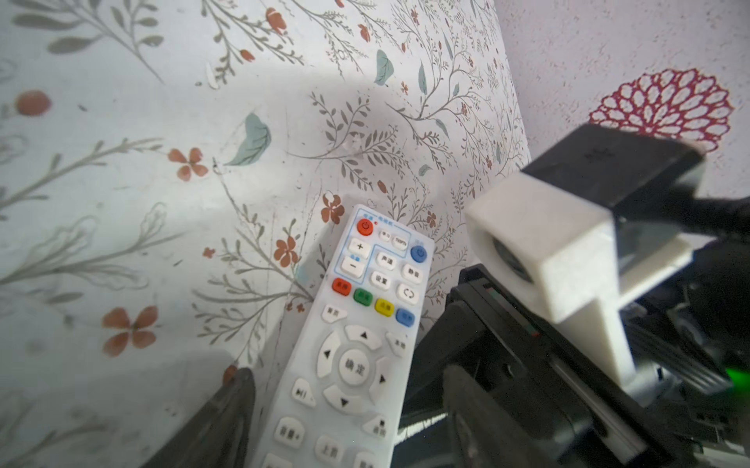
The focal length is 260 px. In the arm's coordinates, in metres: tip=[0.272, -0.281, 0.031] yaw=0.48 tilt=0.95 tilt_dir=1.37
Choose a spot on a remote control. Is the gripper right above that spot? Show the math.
Remote control: pixel (356, 324)
Where the gripper would land: (335, 377)
Error right in the image ≈ 0.011 m
Error up in the image ≈ 0.018 m
Image right, in the arm's axes = (cos(yaw), sin(yaw)) = (cos(0.48), sin(0.48)) = (0.887, 0.462)
Image up, in the arm's axes = (-sin(yaw), cos(yaw)) = (-0.462, 0.887)
Move = error right · image right + error up · image up = 0.011 · (0.887, 0.462) + 0.018 · (-0.462, 0.887) = (0.001, 0.021) m
New position = tip + move = (0.272, -0.281) + (0.001, 0.021) = (0.273, -0.260) m
Length of the move = √(0.001² + 0.021²) = 0.021 m
Lined up (within 0.02 m)? 0.021 ≥ 0.02, so no
